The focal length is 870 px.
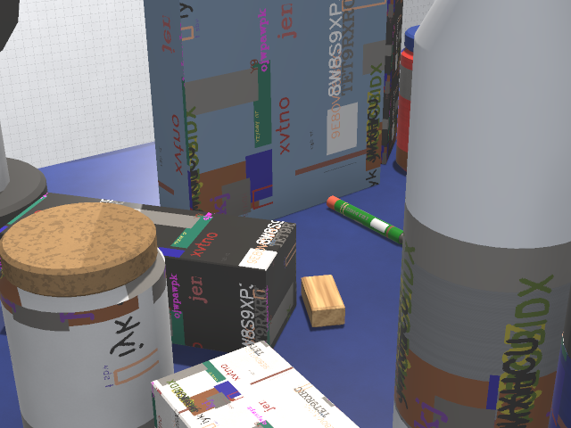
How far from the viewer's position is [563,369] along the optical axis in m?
0.307

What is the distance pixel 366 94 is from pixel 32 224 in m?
0.385

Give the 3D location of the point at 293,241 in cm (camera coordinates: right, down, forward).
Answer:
(0.6, 1.8, 58.5)

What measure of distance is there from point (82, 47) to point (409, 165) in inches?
101.66

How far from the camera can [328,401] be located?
406mm

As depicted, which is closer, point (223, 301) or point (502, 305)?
point (502, 305)

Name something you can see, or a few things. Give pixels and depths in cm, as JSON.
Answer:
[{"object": "jar", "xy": [86, 316], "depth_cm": 40.2}, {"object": "block", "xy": [322, 300], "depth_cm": 59.0}, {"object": "pen", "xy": [366, 219], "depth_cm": 71.6}]

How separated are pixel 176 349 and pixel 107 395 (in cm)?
14.6

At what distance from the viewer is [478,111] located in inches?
13.46

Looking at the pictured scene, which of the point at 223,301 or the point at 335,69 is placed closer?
the point at 223,301

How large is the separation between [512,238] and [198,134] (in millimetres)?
346

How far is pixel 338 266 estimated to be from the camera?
0.664 m

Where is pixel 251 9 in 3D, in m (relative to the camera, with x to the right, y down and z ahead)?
(-0.025, -0.152, 0.647)

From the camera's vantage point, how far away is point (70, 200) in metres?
0.620

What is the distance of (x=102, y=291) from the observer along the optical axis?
0.403 meters

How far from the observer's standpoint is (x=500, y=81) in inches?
13.11

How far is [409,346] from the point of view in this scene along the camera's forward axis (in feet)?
1.365

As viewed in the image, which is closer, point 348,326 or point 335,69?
point 348,326
